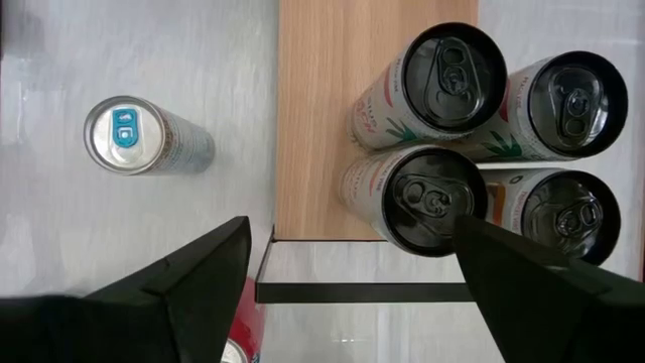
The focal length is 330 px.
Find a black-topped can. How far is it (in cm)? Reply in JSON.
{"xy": [433, 97], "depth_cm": 16.0}
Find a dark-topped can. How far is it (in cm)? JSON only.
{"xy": [558, 120], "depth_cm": 16.6}
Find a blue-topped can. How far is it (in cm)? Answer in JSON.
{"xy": [142, 141], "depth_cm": 21.0}
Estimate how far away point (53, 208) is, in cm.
33.2
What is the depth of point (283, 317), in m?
0.356
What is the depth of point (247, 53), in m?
0.345
